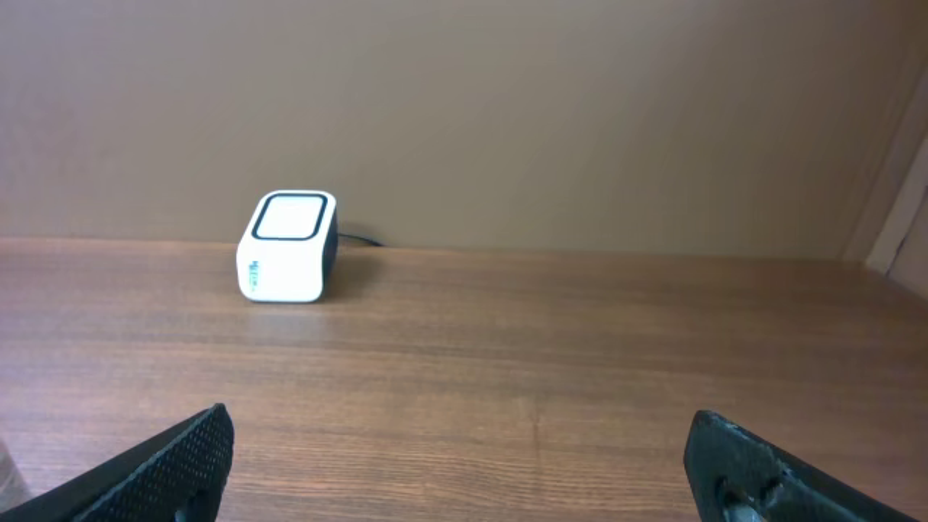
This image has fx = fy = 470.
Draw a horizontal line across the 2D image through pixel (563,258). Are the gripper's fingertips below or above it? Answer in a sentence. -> In the 2D image, the gripper's fingertips are below pixel (563,258).
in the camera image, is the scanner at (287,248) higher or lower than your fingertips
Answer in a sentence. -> In the camera image, the scanner at (287,248) appears higher than the fingertips.
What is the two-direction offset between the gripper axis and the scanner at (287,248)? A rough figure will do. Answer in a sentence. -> The sideways and vertical offset from the gripper's axis to the scanner at (287,248) is 0.18 meters to the left and 0.12 meters down.
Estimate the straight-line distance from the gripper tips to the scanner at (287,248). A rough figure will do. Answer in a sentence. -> The separation between the fingertips and the scanner at (287,248) measures 0.43 meters.
